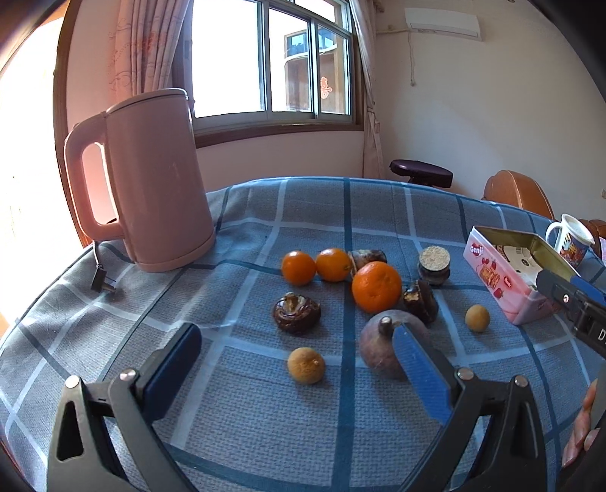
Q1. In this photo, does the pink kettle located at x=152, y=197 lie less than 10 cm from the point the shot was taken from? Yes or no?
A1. no

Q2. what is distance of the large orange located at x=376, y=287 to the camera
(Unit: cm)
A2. Maybe 19.0 cm.

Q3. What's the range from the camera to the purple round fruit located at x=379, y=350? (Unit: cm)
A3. Looks like 13.6 cm.

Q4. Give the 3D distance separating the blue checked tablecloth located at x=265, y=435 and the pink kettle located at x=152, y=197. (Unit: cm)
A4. It comes to 27.2 cm.

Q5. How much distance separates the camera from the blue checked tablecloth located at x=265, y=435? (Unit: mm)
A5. 115 mm.

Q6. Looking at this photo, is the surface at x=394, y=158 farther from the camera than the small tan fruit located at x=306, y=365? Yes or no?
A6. yes

